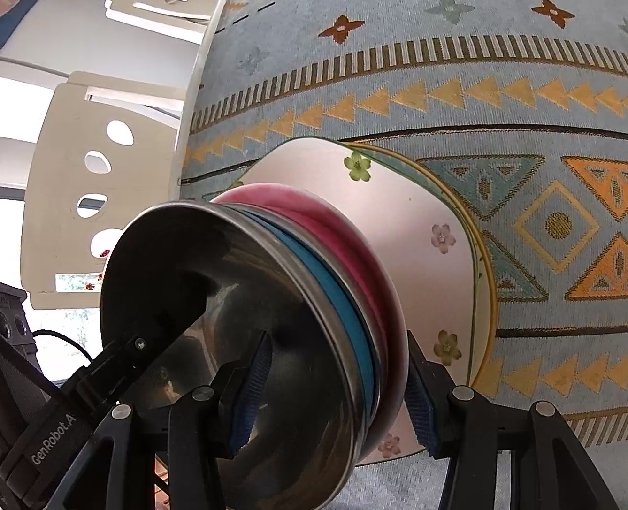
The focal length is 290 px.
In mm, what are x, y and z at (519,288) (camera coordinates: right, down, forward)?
(119, 19, 137)

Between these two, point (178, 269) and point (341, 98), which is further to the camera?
point (341, 98)

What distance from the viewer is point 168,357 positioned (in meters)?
0.132

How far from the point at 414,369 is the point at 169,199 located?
1.001ft

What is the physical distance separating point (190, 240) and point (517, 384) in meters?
0.198

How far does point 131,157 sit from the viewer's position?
0.367 metres

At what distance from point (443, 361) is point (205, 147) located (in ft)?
0.922

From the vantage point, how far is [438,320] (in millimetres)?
122

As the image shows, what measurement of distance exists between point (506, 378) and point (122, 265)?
21.6 centimetres

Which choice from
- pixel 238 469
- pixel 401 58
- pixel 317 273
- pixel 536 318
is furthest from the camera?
pixel 401 58

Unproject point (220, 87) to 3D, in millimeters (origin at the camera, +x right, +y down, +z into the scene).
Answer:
(-106, -187, 270)

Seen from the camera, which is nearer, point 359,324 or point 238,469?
point 359,324

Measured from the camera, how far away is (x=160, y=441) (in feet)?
0.203

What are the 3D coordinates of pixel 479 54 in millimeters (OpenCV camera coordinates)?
(118, -149, 147)

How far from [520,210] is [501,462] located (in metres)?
0.169

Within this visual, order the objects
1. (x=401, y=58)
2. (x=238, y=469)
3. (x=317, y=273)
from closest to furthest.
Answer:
(x=317, y=273)
(x=238, y=469)
(x=401, y=58)

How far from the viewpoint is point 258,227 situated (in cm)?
8.4

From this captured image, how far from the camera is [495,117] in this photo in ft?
0.476

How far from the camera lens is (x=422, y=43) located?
168mm

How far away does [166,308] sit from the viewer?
11.7 centimetres

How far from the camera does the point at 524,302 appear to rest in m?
0.135

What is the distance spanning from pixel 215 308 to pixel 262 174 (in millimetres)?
82

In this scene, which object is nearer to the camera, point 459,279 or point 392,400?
point 392,400
